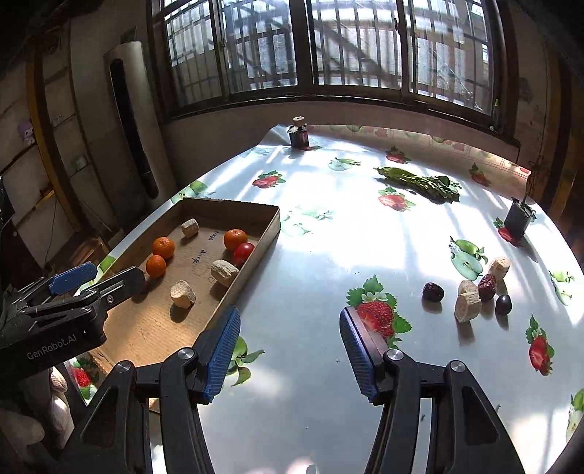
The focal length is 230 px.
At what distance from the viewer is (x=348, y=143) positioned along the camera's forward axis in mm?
620

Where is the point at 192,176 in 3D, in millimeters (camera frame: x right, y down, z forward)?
(-886, -698, 1855)

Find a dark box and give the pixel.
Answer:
(517, 219)

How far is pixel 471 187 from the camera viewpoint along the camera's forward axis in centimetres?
41.6

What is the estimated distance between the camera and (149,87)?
1.223m

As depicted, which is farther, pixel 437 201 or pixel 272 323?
pixel 437 201

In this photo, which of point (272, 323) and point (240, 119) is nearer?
point (272, 323)

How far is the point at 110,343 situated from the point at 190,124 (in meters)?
1.820

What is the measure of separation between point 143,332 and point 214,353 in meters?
0.211

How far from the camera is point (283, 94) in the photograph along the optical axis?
1.238m

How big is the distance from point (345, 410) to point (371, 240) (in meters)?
0.225

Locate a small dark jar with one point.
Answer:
(298, 136)

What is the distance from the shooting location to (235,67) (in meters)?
1.204

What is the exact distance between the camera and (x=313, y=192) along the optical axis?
16.43 inches

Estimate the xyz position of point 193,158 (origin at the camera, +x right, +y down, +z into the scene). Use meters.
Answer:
(-0.824, -0.815, 1.711)

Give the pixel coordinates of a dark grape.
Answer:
[503, 303]

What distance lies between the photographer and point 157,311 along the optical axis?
0.240 meters

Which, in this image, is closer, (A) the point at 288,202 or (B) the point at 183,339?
(B) the point at 183,339

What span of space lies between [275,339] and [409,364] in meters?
0.163

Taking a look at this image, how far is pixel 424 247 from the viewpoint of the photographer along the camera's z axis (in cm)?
28.3

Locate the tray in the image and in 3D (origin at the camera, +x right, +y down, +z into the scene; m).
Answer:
[272, 226], at (-0.022, -0.034, 0.300)

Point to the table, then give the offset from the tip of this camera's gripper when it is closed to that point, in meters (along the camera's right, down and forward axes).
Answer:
(329, 233), offset (0.058, -0.063, 0.194)
